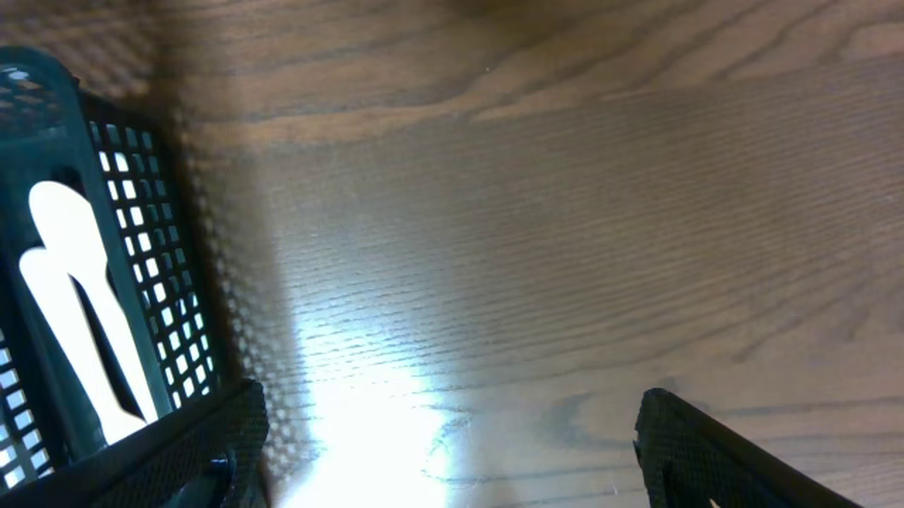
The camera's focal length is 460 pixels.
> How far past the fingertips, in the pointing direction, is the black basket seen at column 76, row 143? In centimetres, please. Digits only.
10
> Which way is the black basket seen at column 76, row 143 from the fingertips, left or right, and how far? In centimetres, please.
left by 14
